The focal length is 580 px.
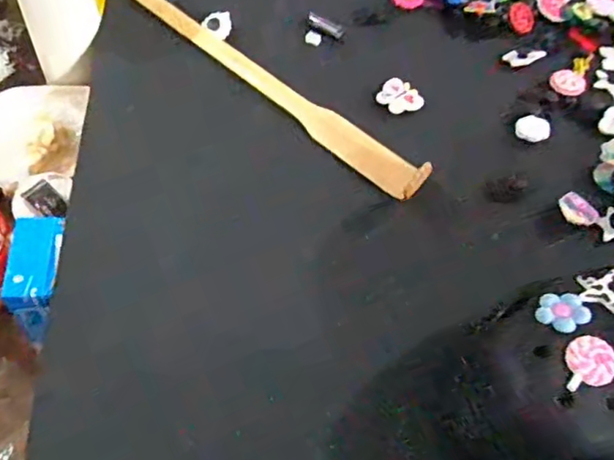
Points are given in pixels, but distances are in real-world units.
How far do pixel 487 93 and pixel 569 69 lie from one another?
70 millimetres

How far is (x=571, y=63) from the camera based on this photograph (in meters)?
0.50

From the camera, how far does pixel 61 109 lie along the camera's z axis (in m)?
0.51

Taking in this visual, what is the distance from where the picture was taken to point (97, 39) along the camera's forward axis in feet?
1.66

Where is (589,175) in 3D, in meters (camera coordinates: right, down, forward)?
(0.199, -0.038, 0.432)

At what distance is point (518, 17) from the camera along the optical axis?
0.51 meters

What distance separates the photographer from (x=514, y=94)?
0.48m

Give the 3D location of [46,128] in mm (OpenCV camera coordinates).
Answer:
(-230, -89, 497)

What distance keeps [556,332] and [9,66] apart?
1.913 feet

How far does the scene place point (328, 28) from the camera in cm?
50.7

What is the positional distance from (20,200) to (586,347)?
15.73 inches

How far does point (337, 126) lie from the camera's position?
0.45 metres

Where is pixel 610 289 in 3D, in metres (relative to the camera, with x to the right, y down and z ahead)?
(0.150, 0.030, 0.302)

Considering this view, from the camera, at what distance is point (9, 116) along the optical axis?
50.8cm

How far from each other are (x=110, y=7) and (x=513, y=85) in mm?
358

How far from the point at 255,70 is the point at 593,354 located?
1.069 feet

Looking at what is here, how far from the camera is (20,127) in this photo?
1.634ft
